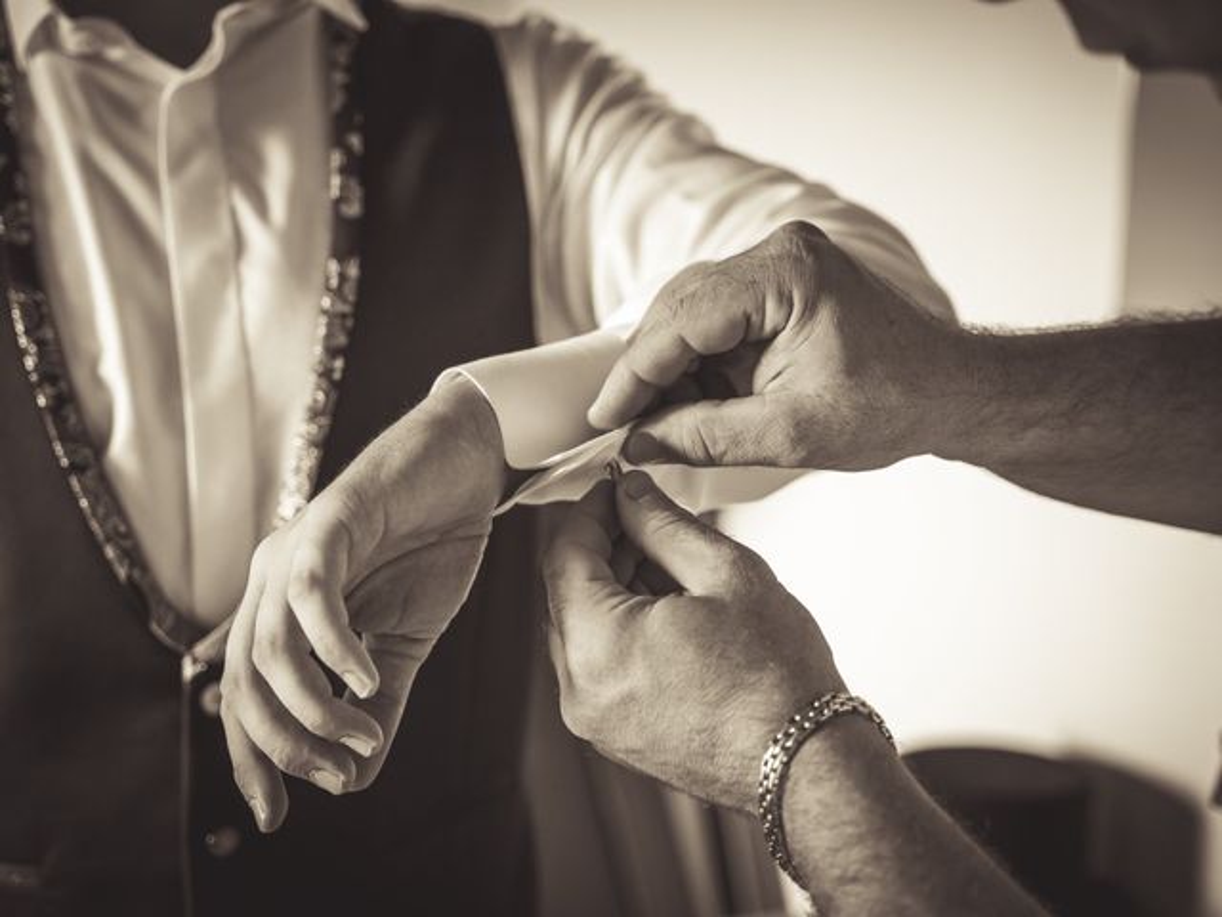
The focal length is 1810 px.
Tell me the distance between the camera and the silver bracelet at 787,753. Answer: 63.4 cm.
